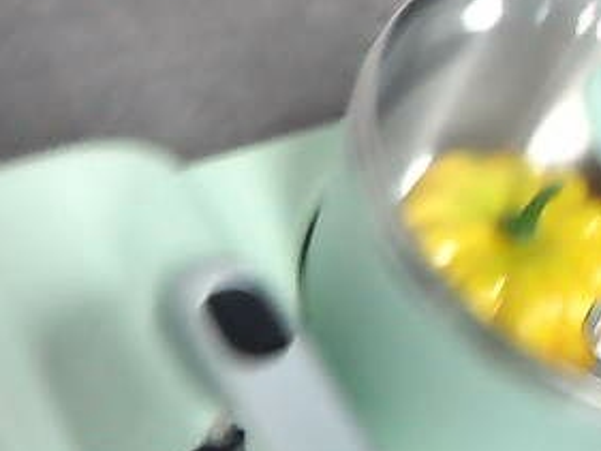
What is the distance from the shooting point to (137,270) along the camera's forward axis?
27.6 cm

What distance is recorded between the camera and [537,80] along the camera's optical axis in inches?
12.06

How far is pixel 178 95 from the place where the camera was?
1.390 feet

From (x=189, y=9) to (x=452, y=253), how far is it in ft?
0.722

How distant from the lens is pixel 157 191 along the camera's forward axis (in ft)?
0.951

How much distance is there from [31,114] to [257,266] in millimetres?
132

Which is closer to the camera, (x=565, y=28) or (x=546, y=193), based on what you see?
(x=546, y=193)

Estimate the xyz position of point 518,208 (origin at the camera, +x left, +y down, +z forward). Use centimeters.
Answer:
(-6.6, -0.5, 29.1)

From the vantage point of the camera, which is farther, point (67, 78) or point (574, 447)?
point (67, 78)

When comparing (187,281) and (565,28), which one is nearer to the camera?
(187,281)

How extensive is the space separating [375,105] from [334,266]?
1.97 inches

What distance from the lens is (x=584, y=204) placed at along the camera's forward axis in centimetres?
29.0

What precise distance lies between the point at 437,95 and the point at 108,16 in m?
0.198

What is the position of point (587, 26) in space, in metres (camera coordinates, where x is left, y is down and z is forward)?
(-0.091, -0.064, 0.302)

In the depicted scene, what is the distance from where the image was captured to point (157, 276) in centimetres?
27.5

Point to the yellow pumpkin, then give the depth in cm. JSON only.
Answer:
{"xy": [516, 246], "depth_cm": 28.4}

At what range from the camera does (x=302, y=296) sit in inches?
12.60

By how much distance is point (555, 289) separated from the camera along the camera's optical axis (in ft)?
0.907
